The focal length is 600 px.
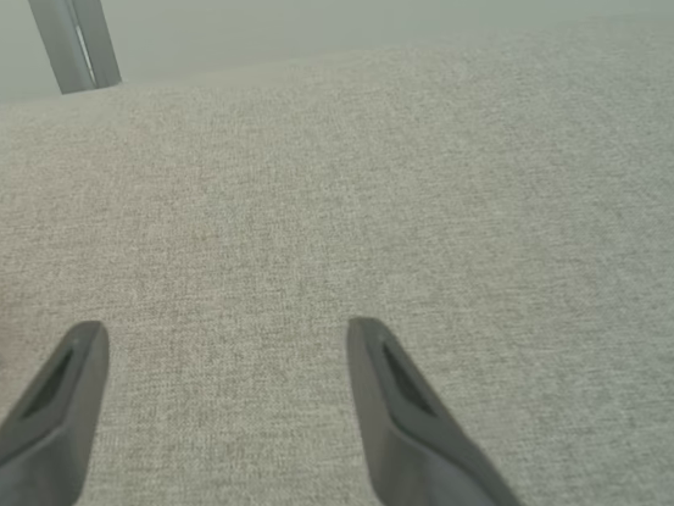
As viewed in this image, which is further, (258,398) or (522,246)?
(522,246)

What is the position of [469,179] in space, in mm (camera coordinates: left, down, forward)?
(-48, -27, 244)

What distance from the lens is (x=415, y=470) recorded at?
8.3 cm

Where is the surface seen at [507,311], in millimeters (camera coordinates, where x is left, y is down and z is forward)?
(-49, 18, 192)

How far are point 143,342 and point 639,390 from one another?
0.14 metres

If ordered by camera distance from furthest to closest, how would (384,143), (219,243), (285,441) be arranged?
(384,143) > (219,243) > (285,441)

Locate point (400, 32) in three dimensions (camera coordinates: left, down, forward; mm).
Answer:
(-59, -217, 635)

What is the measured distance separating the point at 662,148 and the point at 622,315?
0.326 ft

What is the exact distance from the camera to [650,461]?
0.511 ft

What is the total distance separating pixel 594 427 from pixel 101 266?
154mm

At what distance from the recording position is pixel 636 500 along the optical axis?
0.15m

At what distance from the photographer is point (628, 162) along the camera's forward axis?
0.25 metres

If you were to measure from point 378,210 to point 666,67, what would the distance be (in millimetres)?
177

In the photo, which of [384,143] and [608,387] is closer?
[608,387]

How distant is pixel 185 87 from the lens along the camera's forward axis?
32.0 centimetres

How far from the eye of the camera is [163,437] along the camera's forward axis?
0.15 meters

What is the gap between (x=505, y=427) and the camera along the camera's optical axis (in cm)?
16.0

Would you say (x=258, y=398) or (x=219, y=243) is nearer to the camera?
(x=258, y=398)

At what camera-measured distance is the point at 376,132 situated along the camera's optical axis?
0.895 ft

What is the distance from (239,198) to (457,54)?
163 mm

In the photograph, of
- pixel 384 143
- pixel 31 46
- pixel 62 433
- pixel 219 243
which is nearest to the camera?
pixel 62 433

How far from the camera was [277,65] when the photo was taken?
0.34 m

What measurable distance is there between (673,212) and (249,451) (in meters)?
0.17
